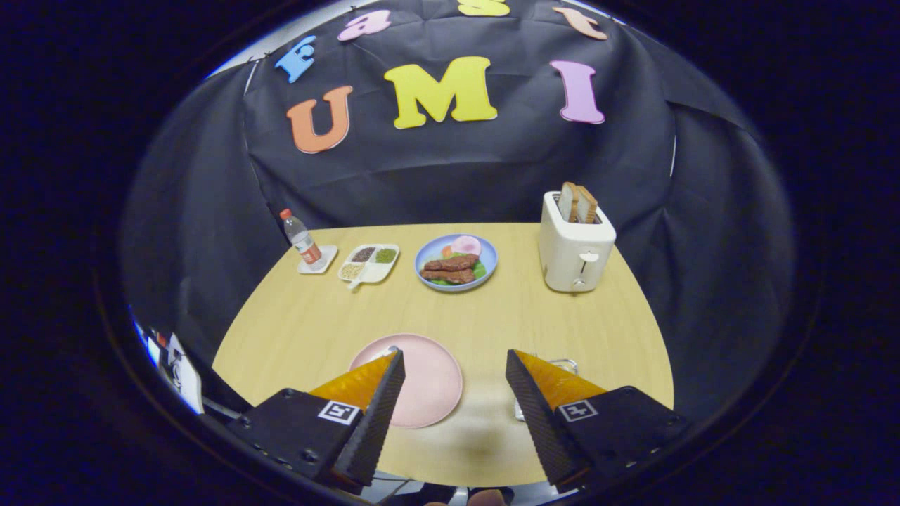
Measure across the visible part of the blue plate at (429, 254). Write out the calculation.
Physical size ≈ 20.1 cm
Edges: (414, 263), (496, 263)
Apparent size = 496 - 414 = 82 px
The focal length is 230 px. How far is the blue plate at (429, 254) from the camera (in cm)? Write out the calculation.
Depth = focal length × physical size / apparent size = 230 × 20.1 / 82 = 56.4 cm
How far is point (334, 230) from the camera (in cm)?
80.8
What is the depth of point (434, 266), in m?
0.517
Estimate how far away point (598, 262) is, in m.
0.368
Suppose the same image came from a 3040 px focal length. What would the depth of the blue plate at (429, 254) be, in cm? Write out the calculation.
Depth = focal length × physical size / apparent size = 3040 × 20.1 / 82 = 745.2 cm
